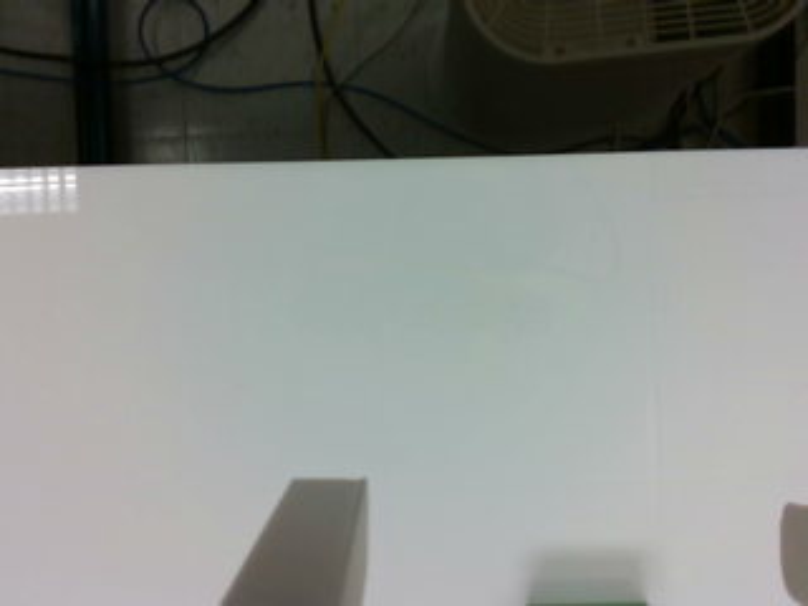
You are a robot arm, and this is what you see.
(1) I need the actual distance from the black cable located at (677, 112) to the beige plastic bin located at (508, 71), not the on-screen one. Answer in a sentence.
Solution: That's roughly 51.3 cm.
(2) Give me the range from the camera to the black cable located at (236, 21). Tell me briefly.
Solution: Maybe 129.7 cm.
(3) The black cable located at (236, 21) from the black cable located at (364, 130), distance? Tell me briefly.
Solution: ~27.7 cm
